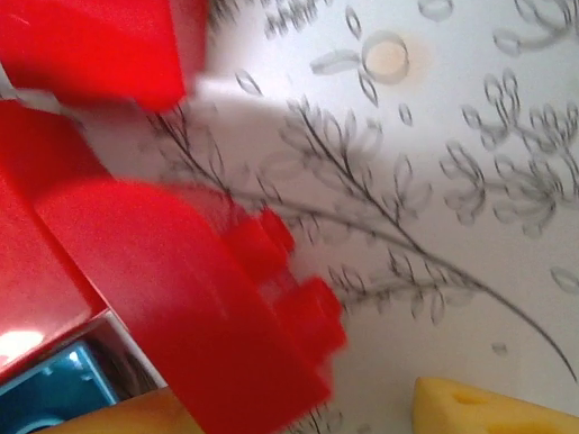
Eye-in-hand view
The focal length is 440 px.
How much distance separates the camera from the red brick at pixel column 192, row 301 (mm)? 61 mm
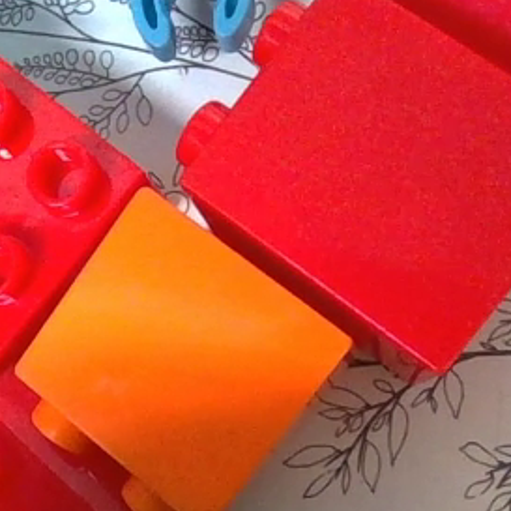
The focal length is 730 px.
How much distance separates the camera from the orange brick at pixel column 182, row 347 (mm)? 85 mm
